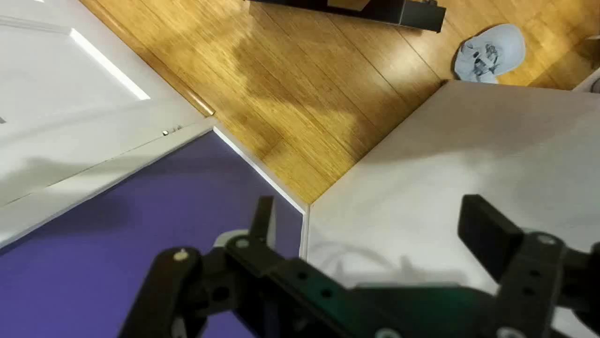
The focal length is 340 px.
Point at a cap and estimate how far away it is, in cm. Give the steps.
Location: (492, 54)
Edges: (476, 34), (500, 75)
Apparent size = √((500 - 476)² + (75 - 34)²) = 48 px
Real size ≈ 12.0 cm
Distance = focal length · real size / apparent size = 340 · 12.0 / 48 = 85.0 cm
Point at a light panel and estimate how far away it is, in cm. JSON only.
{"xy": [422, 197], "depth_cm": 64.5}
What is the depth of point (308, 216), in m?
1.037
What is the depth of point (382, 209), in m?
0.732
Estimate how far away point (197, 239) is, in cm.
62.8
